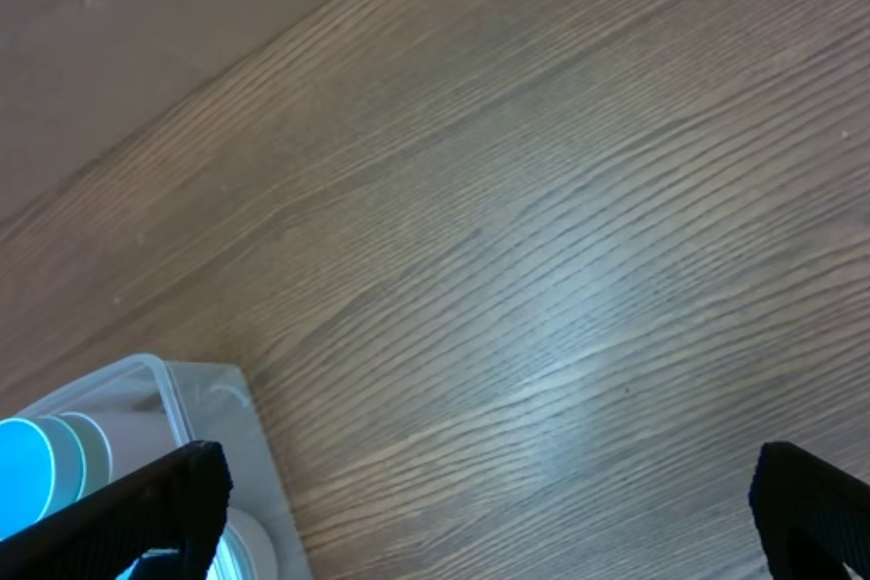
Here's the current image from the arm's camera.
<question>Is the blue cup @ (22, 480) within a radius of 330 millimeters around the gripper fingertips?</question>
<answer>No.</answer>
